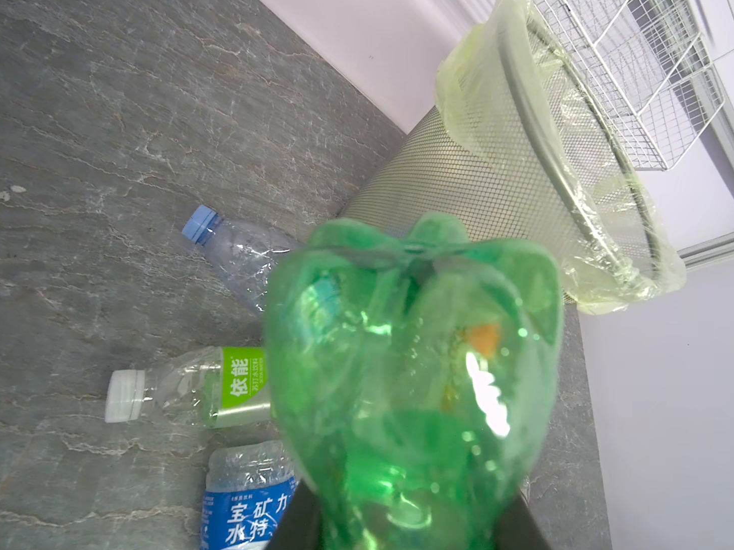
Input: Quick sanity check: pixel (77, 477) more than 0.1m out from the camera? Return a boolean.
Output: true
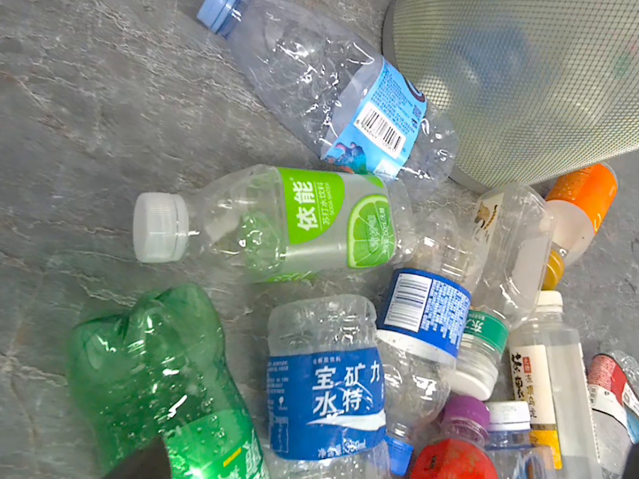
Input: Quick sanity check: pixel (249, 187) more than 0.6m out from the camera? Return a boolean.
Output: false
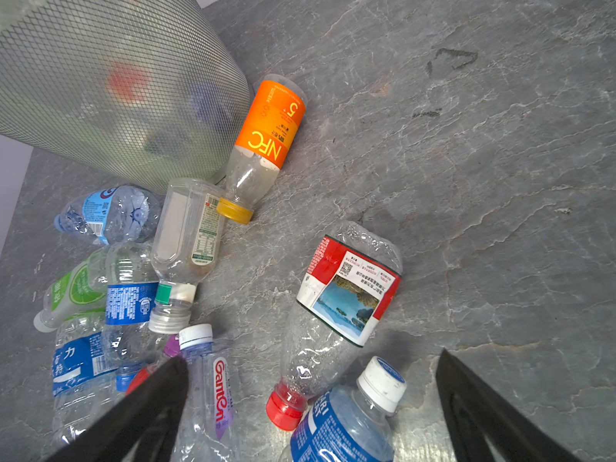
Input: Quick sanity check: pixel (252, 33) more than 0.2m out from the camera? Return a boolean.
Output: true
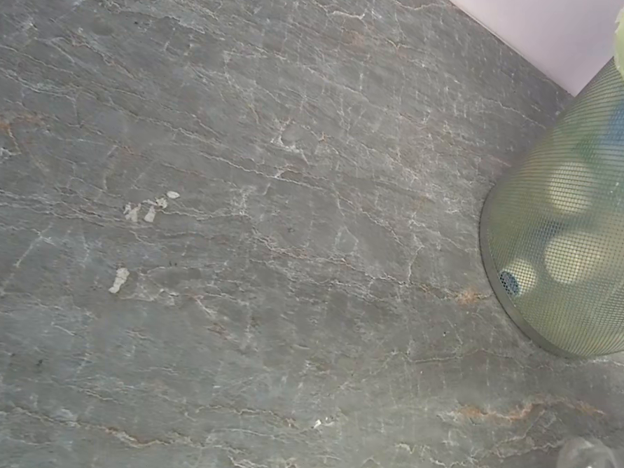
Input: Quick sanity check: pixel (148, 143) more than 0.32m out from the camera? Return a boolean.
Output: true
